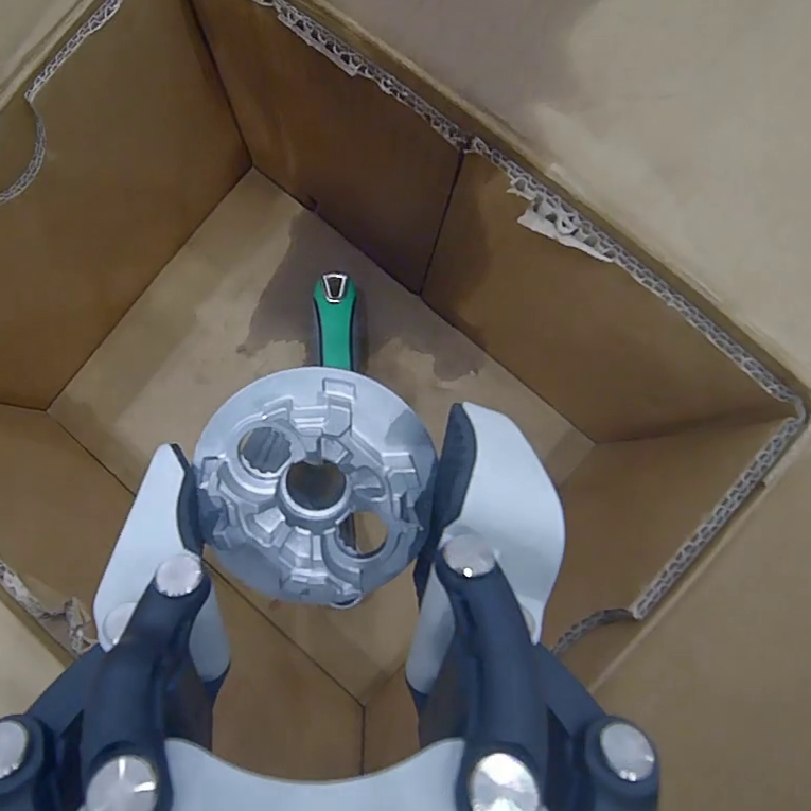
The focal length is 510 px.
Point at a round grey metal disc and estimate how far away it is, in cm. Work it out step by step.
Position in the image: (304, 456)
Edges: (294, 600), (327, 369)
Size in pixels = √((327 - 294)² + (600 - 369)²) = 233 px
Actual size ≈ 5.6 cm
Distance from the camera = focal length × actual size / size in pixels = 510 × 5.6 / 233 = 12.3 cm
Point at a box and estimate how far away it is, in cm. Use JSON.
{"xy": [644, 156], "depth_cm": 14.7}
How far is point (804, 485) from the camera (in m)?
0.15
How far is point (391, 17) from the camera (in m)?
0.16
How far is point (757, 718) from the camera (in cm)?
12.4
